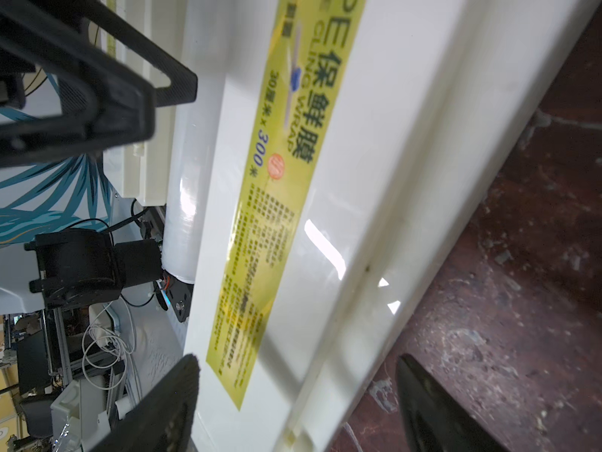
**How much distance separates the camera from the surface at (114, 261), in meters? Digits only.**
0.333

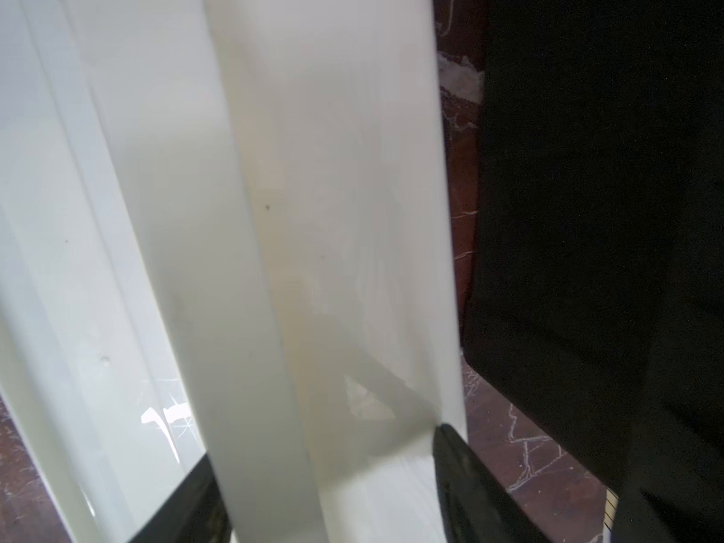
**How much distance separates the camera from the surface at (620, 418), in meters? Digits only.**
0.113

